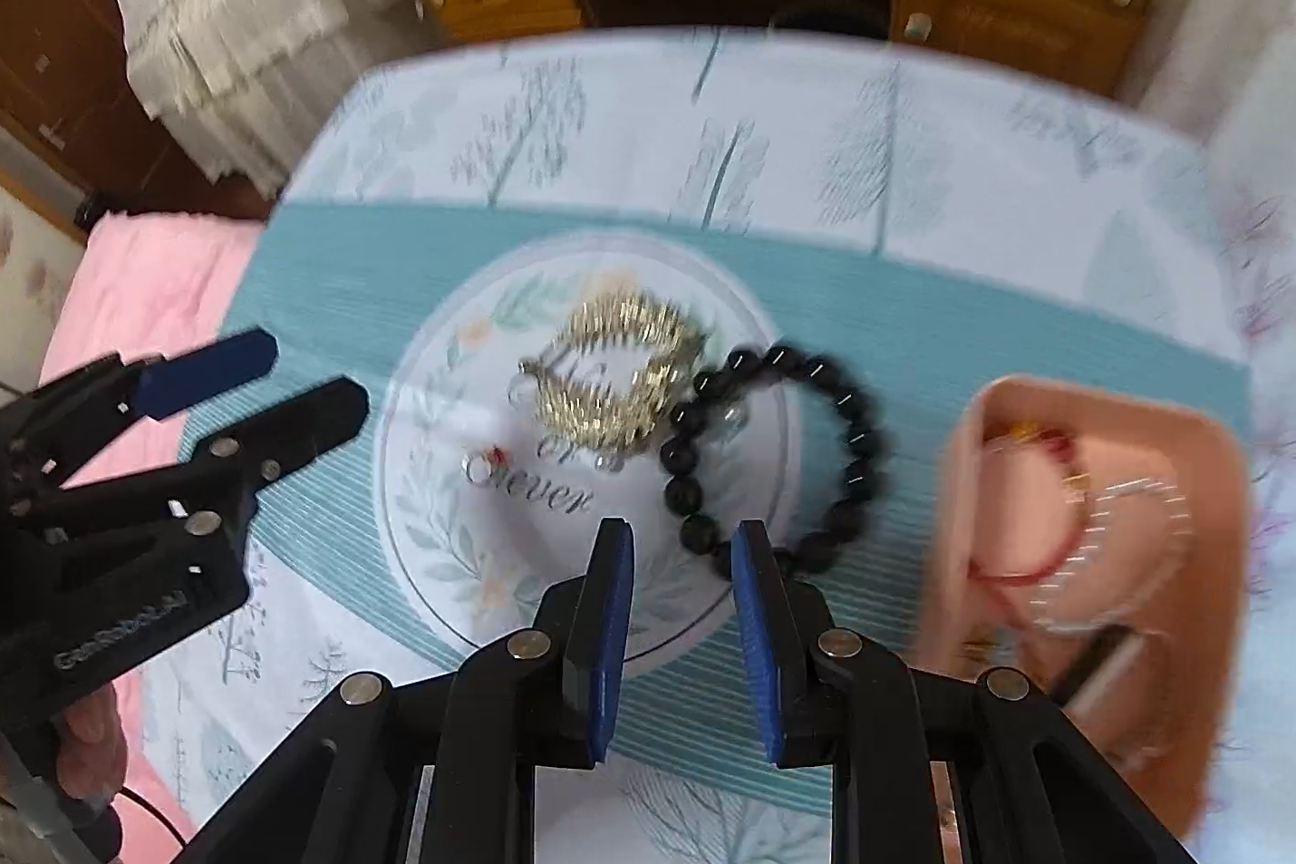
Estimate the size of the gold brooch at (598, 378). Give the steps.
Real span ≈ 7.6 cm
Edge pixels: (561, 436), (652, 296)
Span in the image = √((652 − 561)² + (436 − 296)²) = 167 px
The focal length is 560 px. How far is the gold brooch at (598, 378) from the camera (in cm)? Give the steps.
Distance from the camera = focal length × real span / span in the image = 560 × 7.6 / 167 = 25.5 cm
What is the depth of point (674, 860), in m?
0.174
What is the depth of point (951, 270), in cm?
22.9
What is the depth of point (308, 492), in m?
0.267
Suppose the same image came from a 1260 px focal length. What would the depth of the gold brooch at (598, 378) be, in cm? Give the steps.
Distance from the camera = focal length × real span / span in the image = 1260 × 7.6 / 167 = 57.3 cm
